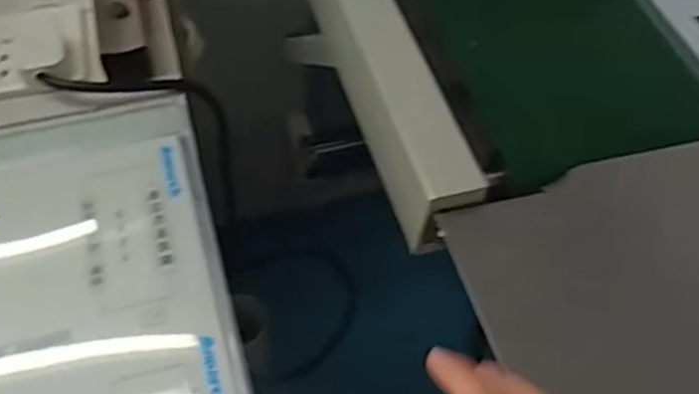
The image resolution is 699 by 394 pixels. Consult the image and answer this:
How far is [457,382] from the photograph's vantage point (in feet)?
1.118

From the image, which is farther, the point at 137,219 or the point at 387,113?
the point at 387,113

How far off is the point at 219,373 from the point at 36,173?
19.6 centimetres

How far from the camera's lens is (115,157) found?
458mm

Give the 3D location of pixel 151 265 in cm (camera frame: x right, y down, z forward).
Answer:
(-11.9, 4.1, 40.6)

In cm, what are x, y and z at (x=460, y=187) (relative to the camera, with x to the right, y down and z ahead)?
(6.8, -0.6, 45.1)

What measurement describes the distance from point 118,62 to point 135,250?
6.60 inches

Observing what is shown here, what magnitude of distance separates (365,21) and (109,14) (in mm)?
196

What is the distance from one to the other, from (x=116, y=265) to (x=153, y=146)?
9.3 centimetres

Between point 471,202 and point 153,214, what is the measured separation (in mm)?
202

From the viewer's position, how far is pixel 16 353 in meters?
0.372

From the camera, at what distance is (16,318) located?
382 mm

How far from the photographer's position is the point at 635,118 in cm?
52.7

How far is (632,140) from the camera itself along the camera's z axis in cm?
51.8

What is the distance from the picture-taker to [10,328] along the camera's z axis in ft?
1.244

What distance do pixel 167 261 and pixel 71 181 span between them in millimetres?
96

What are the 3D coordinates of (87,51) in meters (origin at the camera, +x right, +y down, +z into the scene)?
(-0.212, -0.118, 0.536)

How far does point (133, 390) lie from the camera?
1.205 ft

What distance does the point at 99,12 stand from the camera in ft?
1.678

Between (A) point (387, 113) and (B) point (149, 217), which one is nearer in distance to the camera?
(B) point (149, 217)
